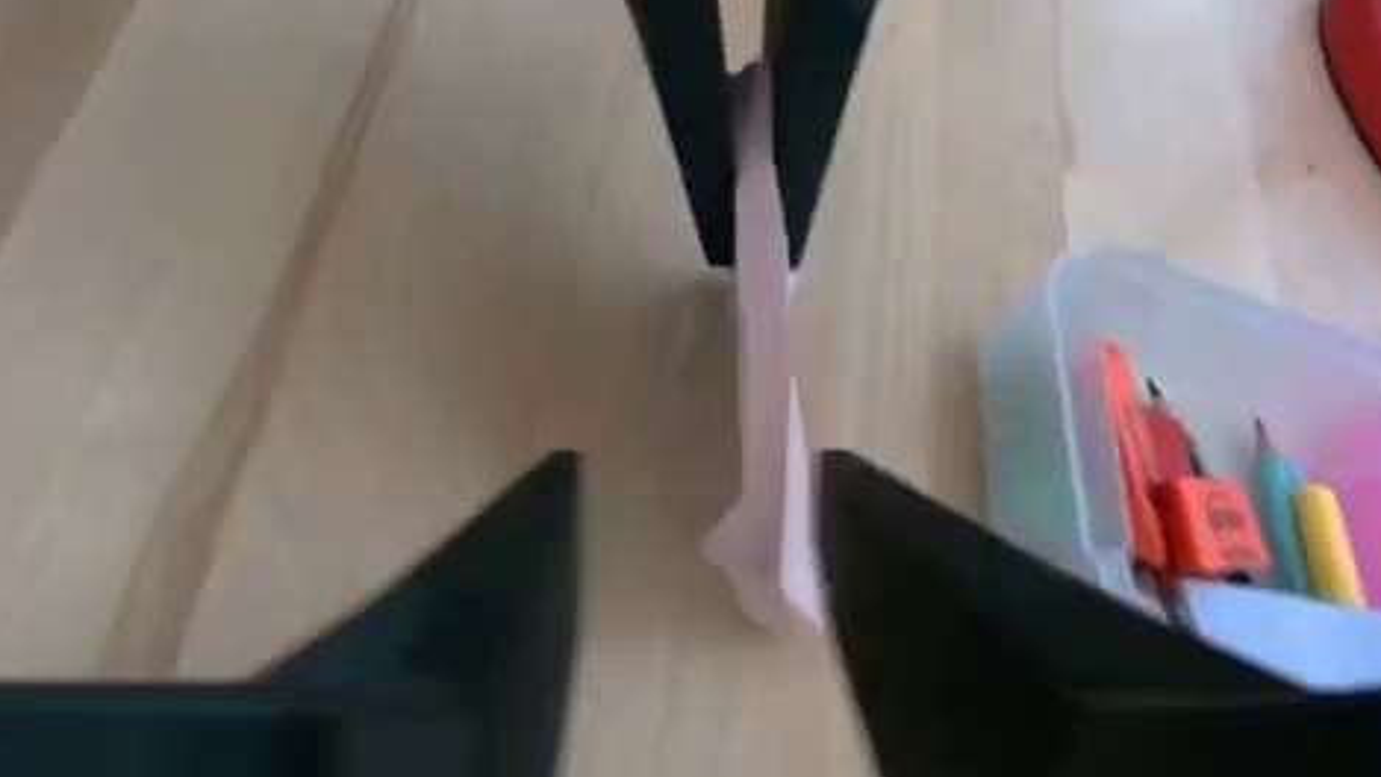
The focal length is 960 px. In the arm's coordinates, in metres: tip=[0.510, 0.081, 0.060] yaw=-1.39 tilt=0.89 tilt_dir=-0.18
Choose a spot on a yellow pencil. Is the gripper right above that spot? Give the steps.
Yellow pencil: pixel (1317, 507)
Going straight down, the gripper lands at: (511, 581)
Gap right in the picture ≈ 0.212 m
Gap up in the picture ≈ 0.033 m
Picture right, in the arm's axes = (cos(yaw), sin(yaw)) = (cos(-1.39), sin(-1.39)) = (0.180, -0.984)
Picture up, in the arm's axes = (-sin(yaw), cos(yaw)) = (0.984, 0.180)
Move = gap right · picture right + gap up · picture up = 0.212 · (0.180, -0.984) + 0.033 · (0.984, 0.180) = (0.071, -0.203) m
New position = tip + move = (0.510, 0.081) + (0.071, -0.203) = (0.581, -0.122) m
Distance to move = √(0.071² + (-0.203)²) = 0.215 m
Lined up (within 0.02 m)? 0.215 ≥ 0.02, so no
